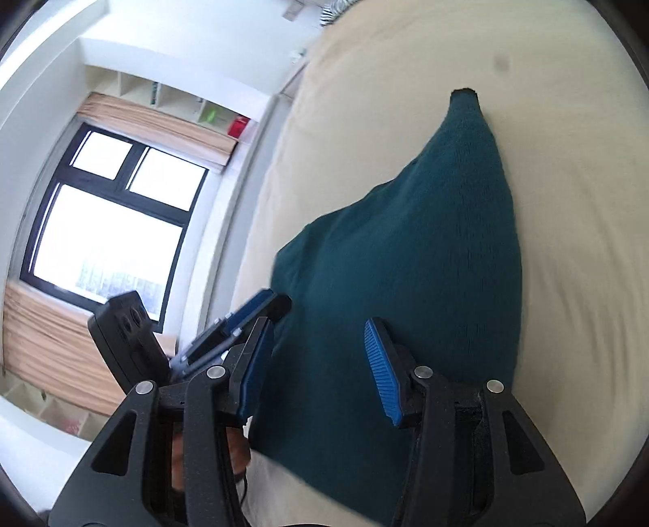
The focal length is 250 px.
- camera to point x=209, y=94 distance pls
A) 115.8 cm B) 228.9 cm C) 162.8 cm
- C)
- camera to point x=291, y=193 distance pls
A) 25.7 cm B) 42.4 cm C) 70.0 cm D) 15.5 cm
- B)
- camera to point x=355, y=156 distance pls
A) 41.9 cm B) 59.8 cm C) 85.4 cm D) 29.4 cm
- D)
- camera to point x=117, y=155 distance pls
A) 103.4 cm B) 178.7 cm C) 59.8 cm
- B)
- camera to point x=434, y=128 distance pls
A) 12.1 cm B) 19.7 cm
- B)
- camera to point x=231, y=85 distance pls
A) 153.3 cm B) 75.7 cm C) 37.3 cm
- A)
